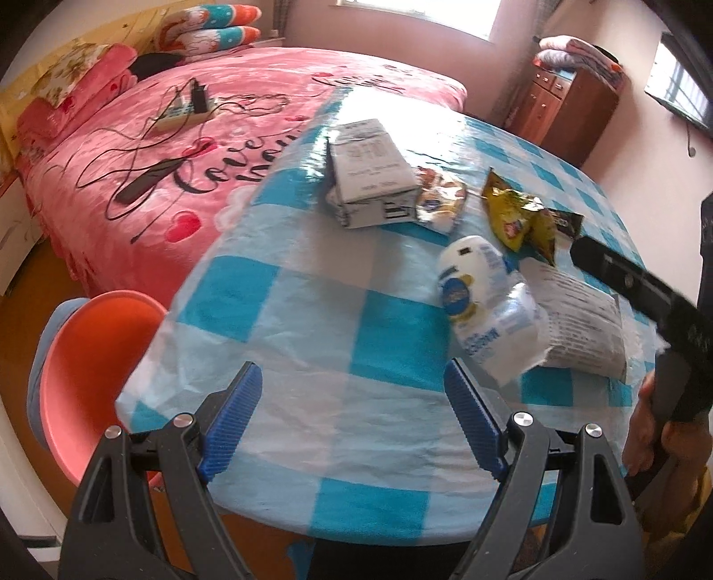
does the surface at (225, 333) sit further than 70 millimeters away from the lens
Yes

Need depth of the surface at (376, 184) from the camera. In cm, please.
17 centimeters

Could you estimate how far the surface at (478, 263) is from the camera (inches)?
6 inches

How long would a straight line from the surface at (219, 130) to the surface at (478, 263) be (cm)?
59 centimeters

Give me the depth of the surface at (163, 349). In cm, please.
14 centimeters

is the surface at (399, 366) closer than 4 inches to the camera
No

